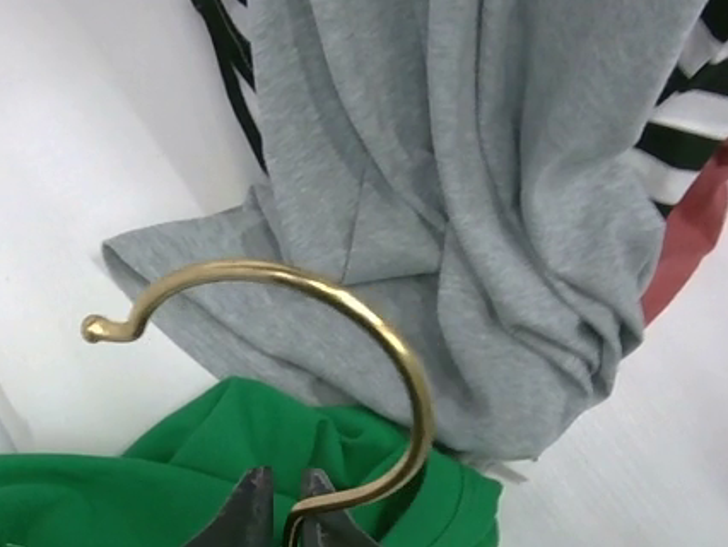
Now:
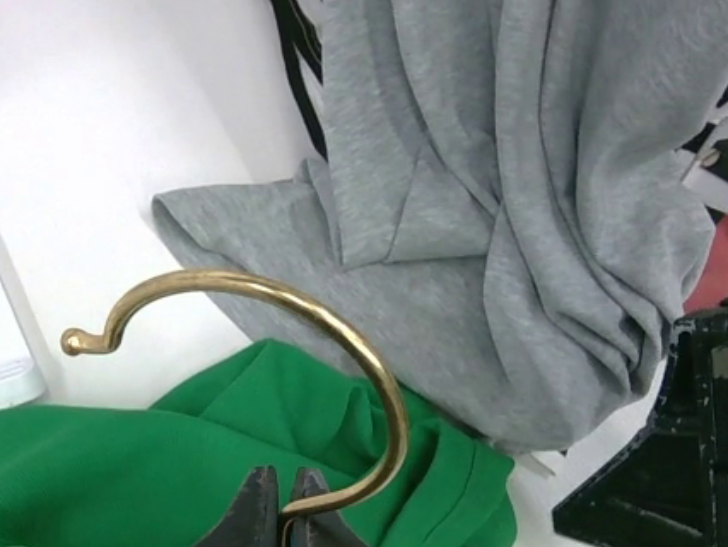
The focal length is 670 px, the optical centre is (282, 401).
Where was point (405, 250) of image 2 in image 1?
[359, 273]
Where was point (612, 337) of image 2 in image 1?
[571, 344]
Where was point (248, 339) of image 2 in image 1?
[213, 377]
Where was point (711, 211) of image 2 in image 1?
[659, 206]
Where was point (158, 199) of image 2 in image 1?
[107, 245]
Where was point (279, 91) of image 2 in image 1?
[220, 114]
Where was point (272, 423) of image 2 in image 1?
[241, 466]
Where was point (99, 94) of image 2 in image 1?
[39, 138]
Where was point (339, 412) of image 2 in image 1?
[306, 447]
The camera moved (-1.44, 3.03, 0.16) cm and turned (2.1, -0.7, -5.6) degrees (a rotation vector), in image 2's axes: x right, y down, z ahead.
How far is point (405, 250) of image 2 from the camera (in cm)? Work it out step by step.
Match in image 1: (359, 273)
Lens distortion: small
With the camera's turn undone = (359, 273) rotated by (-2.1, 0.7, 5.6) degrees = (378, 307)
Parallax in y = 307 - 250 = 57 px
Pixels from centre = 307 - 401 = -94 px
Depth = (focal length × move down - pixels from centre × move ahead) / parallax = (670 × 3.03 - (-94) × 0.16) / 57 = (2030.1 - (-15.04)) / 57 = 2045.14 / 57 = 35.9 cm
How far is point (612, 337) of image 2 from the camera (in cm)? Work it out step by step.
Match in image 1: (571, 344)
Lens distortion: small
With the camera's turn undone = (571, 344) rotated by (-2.1, 0.7, 5.6) degrees = (583, 397)
Parallax in y = 397 - 337 = 60 px
Pixels from centre = 397 - 401 = -4 px
Depth = (focal length × move down - pixels from centre × move ahead) / parallax = (670 × 3.03 - (-4) × 0.16) / 60 = (2030.1 - (-0.64)) / 60 = 2030.74 / 60 = 33.8 cm
